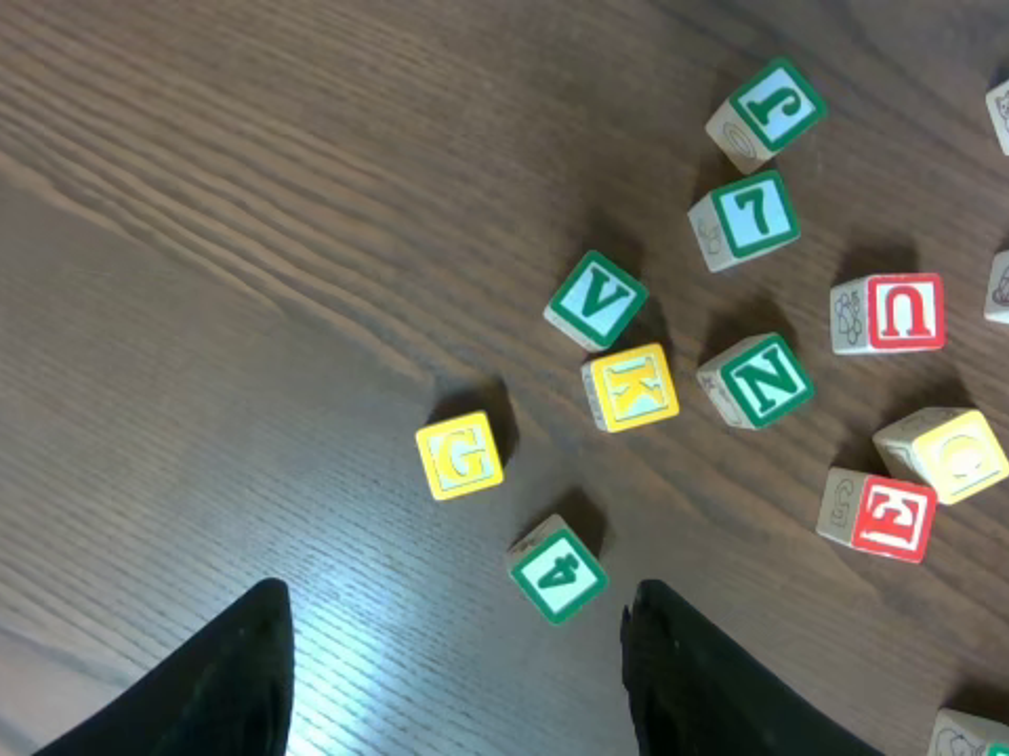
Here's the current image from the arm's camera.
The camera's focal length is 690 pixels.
breadth of the green-framed cube seen at (600, 297) (cm) ... 3
required jaw opening for the yellow-topped cube seen at (459, 452) (cm) ... 3
estimated width of the yellow block seen at (959, 452) (cm) ... 3
the yellow block seen at (959, 452) observed depth (cm) ... 27
